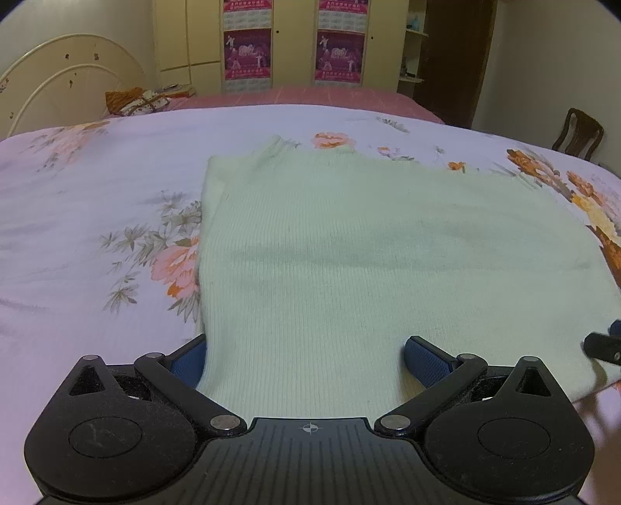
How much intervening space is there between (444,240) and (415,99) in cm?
304.1

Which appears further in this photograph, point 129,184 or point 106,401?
point 129,184

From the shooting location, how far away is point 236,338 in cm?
14.1

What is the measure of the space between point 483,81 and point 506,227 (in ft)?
11.330

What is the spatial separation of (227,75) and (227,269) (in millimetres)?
2439

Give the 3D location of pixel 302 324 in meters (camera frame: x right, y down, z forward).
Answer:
(-0.006, 0.028, 0.151)

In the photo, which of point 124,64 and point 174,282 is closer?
point 174,282

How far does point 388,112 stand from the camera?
1.277 meters

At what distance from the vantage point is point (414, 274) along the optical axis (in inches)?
7.09

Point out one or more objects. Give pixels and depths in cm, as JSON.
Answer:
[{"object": "floral bed", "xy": [97, 218], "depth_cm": 20.6}, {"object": "pale green knit garment", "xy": [373, 264], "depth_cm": 18.3}]

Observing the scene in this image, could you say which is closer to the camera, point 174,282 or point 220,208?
point 174,282

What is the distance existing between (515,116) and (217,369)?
328.9 centimetres

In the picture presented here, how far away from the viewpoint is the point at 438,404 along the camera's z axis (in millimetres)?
69

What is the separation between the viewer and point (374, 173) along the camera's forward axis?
0.264 metres

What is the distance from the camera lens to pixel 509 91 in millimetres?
2087

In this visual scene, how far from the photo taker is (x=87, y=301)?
148 millimetres

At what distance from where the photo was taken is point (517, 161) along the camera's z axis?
1.232ft

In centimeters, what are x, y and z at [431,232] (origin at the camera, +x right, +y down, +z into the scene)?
(8.8, -3.0, 20.8)
